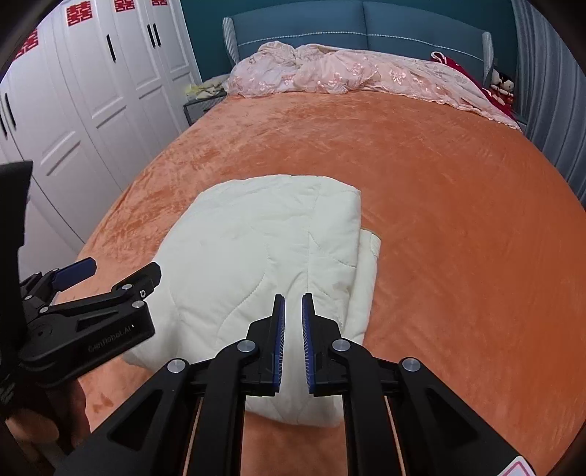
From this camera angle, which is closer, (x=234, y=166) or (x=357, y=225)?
(x=357, y=225)

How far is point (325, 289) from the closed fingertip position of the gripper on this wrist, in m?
0.07

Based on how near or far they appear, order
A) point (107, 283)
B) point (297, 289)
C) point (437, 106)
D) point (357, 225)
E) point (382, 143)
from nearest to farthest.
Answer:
1. point (297, 289)
2. point (357, 225)
3. point (107, 283)
4. point (382, 143)
5. point (437, 106)

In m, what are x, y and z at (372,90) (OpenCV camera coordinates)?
(0.393, -0.787, 0.899)

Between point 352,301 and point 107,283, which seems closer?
point 352,301

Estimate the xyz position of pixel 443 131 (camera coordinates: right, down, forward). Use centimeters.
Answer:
(51.7, -40.1, 58.8)

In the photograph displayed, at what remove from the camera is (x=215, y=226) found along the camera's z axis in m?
0.25

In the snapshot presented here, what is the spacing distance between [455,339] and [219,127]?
0.94 meters

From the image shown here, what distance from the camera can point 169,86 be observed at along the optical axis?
1222 mm

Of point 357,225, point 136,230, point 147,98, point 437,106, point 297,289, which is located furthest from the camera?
point 147,98

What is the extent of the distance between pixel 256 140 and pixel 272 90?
0.62 m

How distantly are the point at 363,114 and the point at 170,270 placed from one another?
0.79m

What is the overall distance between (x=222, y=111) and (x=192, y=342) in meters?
1.08

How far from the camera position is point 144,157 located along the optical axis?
3.931 feet

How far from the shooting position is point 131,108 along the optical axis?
0.97 m

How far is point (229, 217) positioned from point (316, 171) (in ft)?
0.94

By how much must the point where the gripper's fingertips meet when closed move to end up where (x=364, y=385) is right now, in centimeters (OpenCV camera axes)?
(2.1, 0.7, -6.9)

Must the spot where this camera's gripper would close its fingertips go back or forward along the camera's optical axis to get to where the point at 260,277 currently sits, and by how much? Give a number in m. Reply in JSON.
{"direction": "forward", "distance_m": 0.069}

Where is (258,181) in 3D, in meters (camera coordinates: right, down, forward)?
(-0.050, -0.092, 0.308)

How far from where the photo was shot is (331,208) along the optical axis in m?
0.25

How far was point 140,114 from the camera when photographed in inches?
41.51

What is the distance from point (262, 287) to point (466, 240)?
13.94 inches

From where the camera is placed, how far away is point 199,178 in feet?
1.76

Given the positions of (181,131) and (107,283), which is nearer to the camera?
(107,283)

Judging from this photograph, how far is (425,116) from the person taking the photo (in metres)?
0.67

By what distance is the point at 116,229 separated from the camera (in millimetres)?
459

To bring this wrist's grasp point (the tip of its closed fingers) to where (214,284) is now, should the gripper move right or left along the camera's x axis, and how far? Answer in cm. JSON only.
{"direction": "left", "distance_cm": 7.4}
